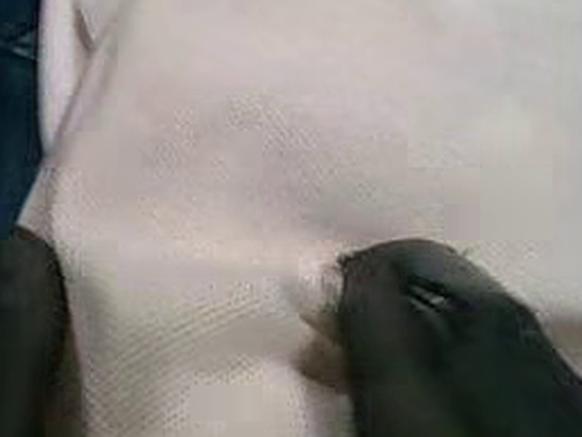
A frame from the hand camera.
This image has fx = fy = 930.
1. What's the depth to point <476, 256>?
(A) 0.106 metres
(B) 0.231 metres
(A) 0.106 metres
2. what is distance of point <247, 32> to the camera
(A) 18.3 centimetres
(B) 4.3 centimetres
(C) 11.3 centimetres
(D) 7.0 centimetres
(C) 11.3 centimetres
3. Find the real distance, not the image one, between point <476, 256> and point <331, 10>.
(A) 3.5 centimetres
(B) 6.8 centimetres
(A) 3.5 centimetres
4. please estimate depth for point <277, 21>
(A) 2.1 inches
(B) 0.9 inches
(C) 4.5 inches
(C) 4.5 inches
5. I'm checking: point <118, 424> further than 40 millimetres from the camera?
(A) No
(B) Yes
(B) Yes
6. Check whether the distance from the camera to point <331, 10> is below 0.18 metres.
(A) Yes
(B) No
(A) Yes
